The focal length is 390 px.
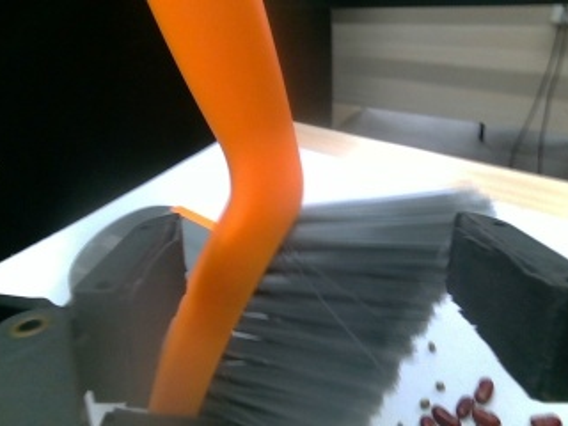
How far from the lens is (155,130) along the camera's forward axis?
77.3 centimetres

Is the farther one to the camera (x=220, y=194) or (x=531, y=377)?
(x=220, y=194)

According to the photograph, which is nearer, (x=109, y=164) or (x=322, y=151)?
(x=322, y=151)

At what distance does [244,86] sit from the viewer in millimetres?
85

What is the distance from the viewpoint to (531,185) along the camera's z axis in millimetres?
414

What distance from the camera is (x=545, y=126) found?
1237 millimetres

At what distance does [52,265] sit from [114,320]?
1.241 feet

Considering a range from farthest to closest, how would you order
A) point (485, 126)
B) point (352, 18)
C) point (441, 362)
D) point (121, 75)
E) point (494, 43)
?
1. point (485, 126)
2. point (352, 18)
3. point (494, 43)
4. point (121, 75)
5. point (441, 362)

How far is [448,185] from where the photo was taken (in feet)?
1.390

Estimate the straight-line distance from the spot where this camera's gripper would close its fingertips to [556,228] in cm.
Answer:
31.4

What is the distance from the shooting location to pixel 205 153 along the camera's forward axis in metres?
0.546

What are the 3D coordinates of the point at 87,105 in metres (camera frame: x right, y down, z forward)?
(-0.334, -0.183, 0.650)

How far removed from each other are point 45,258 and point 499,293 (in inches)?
17.02

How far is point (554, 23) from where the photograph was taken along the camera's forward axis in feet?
3.612

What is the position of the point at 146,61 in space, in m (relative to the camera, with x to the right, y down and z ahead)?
(-0.259, -0.286, 0.722)

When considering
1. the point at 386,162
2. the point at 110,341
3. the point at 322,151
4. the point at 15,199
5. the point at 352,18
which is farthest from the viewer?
the point at 352,18

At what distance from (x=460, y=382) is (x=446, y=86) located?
4.465ft

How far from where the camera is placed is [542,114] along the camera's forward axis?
1.206m

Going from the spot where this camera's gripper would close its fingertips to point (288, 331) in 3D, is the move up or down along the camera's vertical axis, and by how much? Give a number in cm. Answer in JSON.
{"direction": "down", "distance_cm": 2.6}

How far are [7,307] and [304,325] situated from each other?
12.2 cm

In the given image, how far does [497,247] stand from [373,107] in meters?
1.623

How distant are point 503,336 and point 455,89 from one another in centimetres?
147.5

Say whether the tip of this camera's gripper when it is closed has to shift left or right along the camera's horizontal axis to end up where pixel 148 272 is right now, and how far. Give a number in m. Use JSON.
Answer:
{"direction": "left", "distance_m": 0.035}

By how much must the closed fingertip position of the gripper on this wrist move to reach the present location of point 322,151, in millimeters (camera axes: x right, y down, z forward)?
(45, -91, 424)

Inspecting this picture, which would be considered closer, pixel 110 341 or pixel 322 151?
pixel 110 341

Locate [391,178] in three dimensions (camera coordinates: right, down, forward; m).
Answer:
(0.119, -0.039, 0.429)

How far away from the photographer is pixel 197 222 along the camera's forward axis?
0.403 meters
